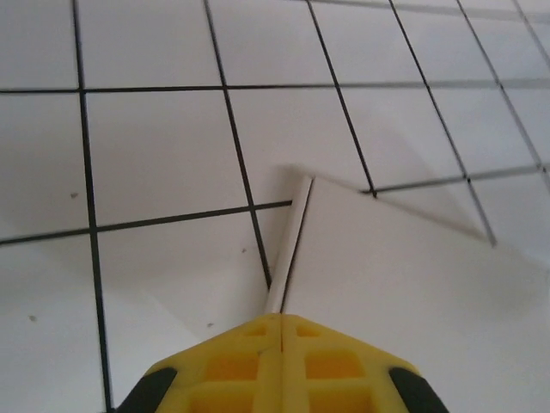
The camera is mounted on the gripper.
Input: How distant is pixel (297, 165) from the paper box at pixel (403, 285)?
[A] 8.5 inches
[B] 4.7 inches
[C] 2.6 inches
Output: B
Input: What is the depth value of pixel (262, 64)?
[A] 11.1 inches
[B] 16.6 inches
Output: A
Input: From where this photo was taken, how far away is the paper box at pixel (403, 285)?
[A] 9.9 inches
[B] 6.3 inches
Output: A
Input: For this image, determine the depth of pixel (171, 114).
[A] 4.4 inches
[B] 2.0 inches
[C] 9.6 inches
Output: C
Input: is the camera less than 19 inches away from pixel (220, 214)
[A] No
[B] Yes
Output: B
Input: distance from camera to pixel (459, 21)?
[A] 6.9 inches
[B] 15.0 inches
Output: B
Input: What is the Euclidean distance between pixel (31, 267) and pixel (168, 180)?
[A] 2.3 inches
[B] 3.6 inches
[C] 0.9 inches
[D] 1.4 inches
Output: B
